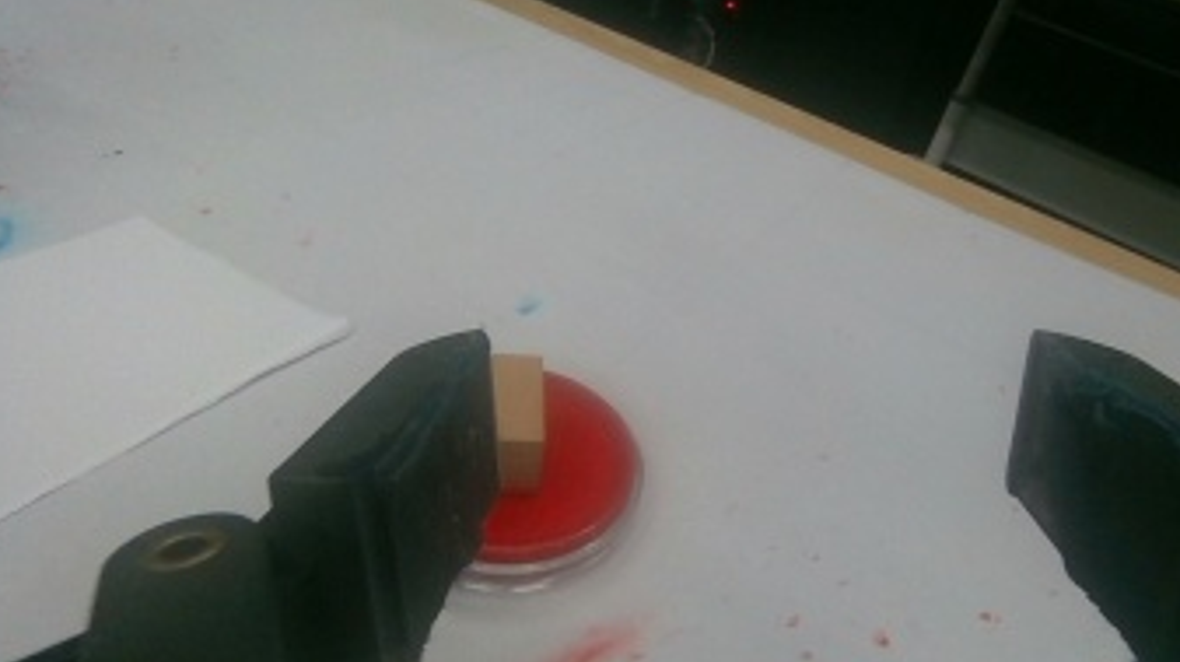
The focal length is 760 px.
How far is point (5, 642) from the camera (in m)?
0.174
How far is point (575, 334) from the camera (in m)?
0.302
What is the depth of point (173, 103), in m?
0.368
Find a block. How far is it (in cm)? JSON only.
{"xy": [516, 422], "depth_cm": 20.8}
